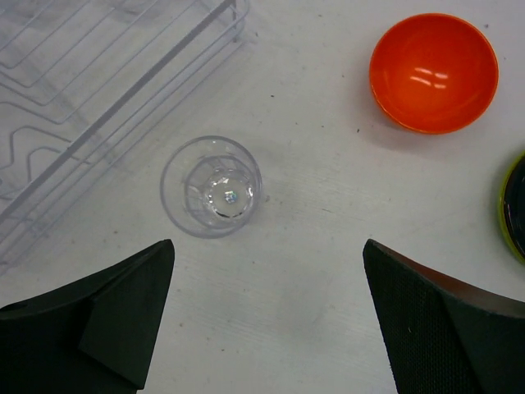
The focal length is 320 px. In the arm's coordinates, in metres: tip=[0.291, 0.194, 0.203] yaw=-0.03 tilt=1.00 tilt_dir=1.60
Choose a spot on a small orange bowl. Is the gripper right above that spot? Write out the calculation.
Small orange bowl: at (432, 72)
Spot straight below the gripper: (283, 240)
Gap right in the image ≈ 0.147 m
Gap up in the image ≈ 0.164 m
Image right, in the arm's axes = (cos(yaw), sin(yaw)) = (cos(-0.03), sin(-0.03)) = (1.000, -0.030)
Image up, in the arm's axes = (-sin(yaw), cos(yaw)) = (0.030, 1.000)
Move = gap right × image right + gap up × image up = 0.147 × (1.000, -0.030) + 0.164 × (0.030, 1.000) = (0.152, 0.160) m
New position = tip + move = (0.291, 0.194) + (0.152, 0.160) = (0.443, 0.354) m
Length of the move = √(0.152² + 0.160²) = 0.221 m
Lined up (within 0.02 m)? 0.221 ≥ 0.02, so no
